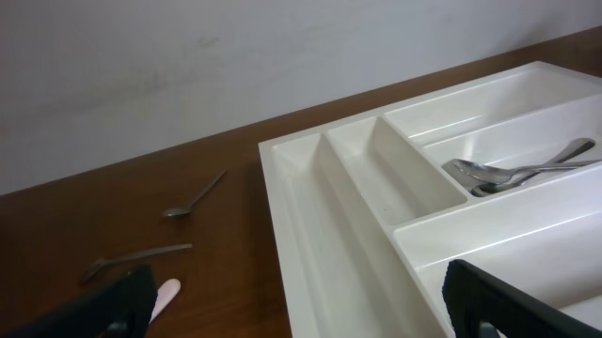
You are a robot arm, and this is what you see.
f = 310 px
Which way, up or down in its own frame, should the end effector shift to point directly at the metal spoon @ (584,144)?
down

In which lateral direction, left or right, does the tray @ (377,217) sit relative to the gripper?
right

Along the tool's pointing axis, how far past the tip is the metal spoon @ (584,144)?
roughly 26.4 cm

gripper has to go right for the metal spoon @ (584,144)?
yes

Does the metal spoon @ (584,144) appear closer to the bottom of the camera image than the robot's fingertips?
no

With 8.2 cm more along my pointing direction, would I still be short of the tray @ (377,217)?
yes

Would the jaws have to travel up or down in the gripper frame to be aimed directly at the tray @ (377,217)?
down

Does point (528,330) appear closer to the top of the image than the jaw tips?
no

